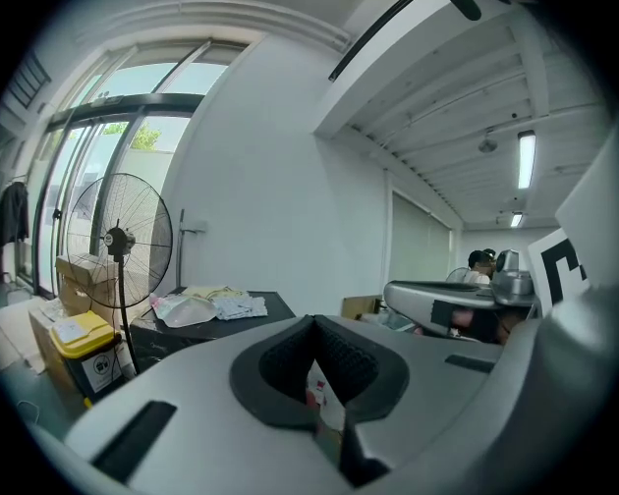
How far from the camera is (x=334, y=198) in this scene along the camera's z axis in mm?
1427

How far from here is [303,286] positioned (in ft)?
4.240

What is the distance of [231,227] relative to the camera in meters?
1.010

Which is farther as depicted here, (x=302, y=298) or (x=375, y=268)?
(x=375, y=268)

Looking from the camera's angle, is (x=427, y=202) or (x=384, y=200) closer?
(x=384, y=200)

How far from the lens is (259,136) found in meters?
1.060

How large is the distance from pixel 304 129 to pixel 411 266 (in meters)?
2.715

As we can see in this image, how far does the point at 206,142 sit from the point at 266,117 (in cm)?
58.8

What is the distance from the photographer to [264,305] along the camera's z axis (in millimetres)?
660

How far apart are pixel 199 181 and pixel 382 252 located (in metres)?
2.057

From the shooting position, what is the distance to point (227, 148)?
954 mm

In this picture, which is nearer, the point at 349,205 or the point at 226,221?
the point at 226,221

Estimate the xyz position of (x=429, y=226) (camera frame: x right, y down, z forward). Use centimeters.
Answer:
(280.6, -49.0, 290.0)

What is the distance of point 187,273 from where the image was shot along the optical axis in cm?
86.6

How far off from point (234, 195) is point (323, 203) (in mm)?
783

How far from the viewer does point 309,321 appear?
9.8 cm

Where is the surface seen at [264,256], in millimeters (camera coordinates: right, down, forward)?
(-348, 73, 1131)

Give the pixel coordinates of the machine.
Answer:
(181, 336)
